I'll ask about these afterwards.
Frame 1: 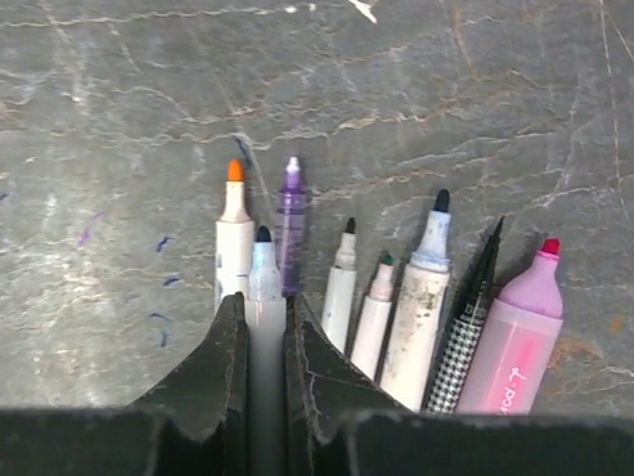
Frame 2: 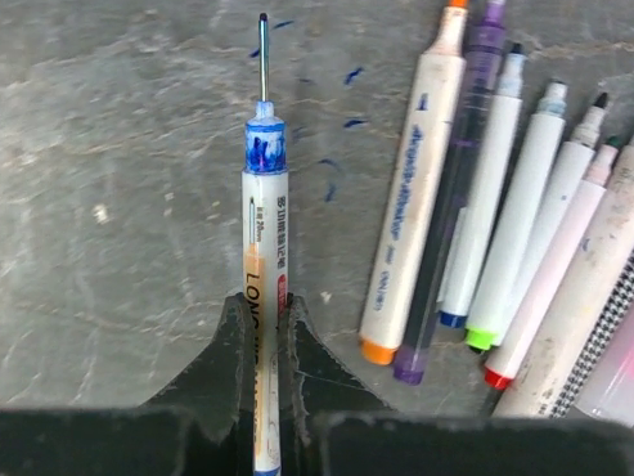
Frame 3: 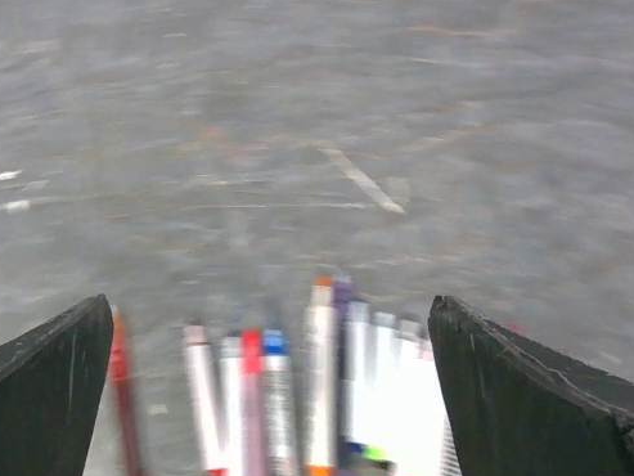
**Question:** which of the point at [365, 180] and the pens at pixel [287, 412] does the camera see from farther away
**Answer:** The point at [365, 180]

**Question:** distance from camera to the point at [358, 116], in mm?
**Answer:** 383mm

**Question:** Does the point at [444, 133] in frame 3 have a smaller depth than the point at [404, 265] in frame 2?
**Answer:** No

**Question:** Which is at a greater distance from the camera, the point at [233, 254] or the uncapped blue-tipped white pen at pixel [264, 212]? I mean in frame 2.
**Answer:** The point at [233, 254]

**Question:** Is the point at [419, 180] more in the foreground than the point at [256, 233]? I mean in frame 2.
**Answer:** No

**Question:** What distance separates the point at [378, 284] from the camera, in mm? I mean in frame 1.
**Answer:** 193mm

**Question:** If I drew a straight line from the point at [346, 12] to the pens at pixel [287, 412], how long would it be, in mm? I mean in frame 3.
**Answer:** 290mm

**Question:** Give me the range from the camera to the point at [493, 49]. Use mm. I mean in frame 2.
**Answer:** 161mm

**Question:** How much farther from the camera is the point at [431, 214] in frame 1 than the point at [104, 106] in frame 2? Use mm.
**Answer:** 40mm

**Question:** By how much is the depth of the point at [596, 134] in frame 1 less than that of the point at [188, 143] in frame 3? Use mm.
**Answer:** 170mm

